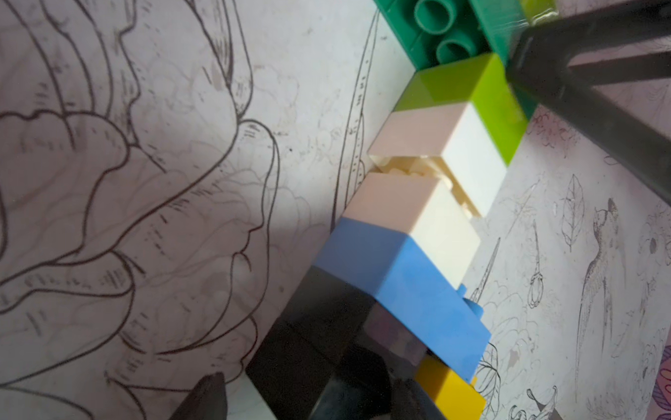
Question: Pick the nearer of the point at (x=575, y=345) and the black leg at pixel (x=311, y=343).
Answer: the black leg at pixel (x=311, y=343)

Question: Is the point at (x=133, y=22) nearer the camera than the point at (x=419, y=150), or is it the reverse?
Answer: the point at (x=133, y=22)

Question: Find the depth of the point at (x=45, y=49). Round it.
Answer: 7 centimetres

